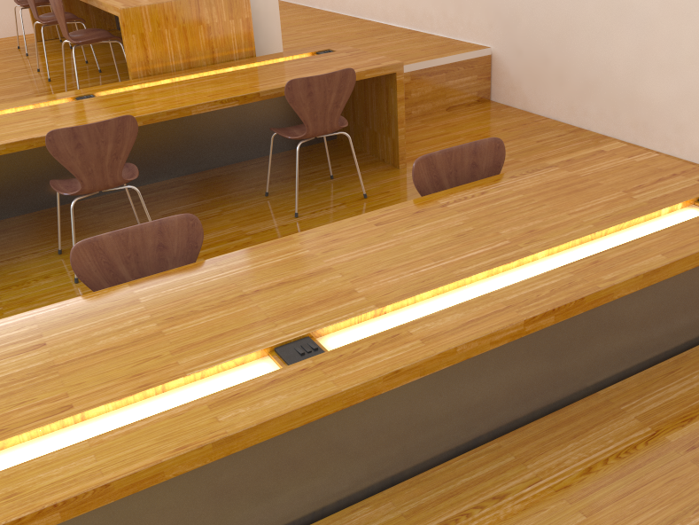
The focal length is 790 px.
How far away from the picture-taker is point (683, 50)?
13.7ft

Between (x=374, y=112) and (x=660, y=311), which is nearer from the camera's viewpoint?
(x=660, y=311)

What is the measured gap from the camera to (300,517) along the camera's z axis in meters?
1.72

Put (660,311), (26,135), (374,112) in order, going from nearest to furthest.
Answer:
(660,311) < (26,135) < (374,112)

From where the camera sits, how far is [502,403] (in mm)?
1934

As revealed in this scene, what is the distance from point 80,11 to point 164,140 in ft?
10.6

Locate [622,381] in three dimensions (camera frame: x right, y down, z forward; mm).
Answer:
(727, 317, 2125)

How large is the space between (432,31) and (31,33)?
3.87 m

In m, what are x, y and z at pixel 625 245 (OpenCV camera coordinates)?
(0.74, -0.05, 2.15)

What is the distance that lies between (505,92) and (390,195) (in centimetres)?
180

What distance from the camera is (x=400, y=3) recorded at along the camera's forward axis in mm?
6292

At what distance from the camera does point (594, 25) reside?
4.65m

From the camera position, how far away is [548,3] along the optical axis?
16.1ft

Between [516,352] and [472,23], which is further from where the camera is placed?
[472,23]

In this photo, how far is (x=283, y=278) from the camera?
6.86 feet

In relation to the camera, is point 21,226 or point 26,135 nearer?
point 26,135

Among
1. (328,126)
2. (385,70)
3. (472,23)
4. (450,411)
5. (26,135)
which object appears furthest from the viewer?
(472,23)

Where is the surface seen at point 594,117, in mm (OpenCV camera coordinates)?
(1498, -889, 4857)

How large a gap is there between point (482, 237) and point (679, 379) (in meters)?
0.64

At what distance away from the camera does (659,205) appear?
2.37 m

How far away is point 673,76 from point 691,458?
2992mm

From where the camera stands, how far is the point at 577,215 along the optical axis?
7.66ft

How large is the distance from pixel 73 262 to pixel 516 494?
1.31 metres
